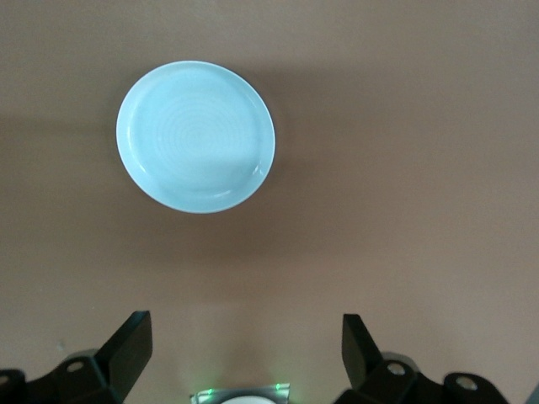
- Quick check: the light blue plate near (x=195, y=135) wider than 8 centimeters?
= Yes.
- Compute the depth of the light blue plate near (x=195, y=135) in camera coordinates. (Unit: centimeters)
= 40.0
